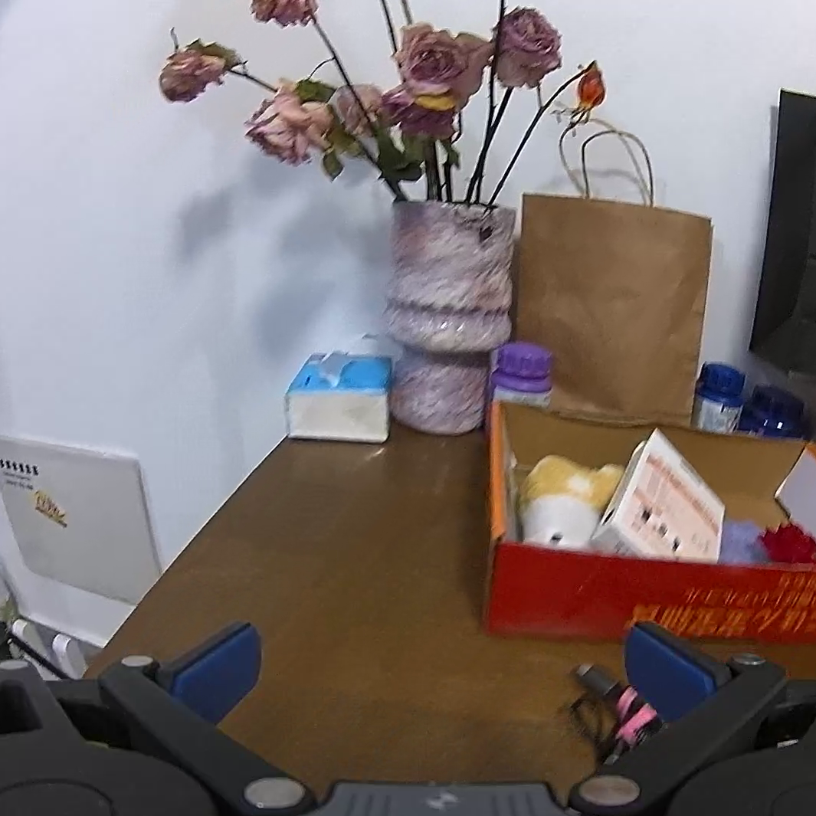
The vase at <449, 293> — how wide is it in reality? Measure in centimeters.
13 cm
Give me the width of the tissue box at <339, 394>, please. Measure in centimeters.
10 cm
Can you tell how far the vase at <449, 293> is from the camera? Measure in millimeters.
527 mm
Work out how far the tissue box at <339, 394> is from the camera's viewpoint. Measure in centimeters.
56 cm
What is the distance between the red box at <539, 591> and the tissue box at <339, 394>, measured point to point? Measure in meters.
0.32 m
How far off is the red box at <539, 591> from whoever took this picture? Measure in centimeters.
33 cm
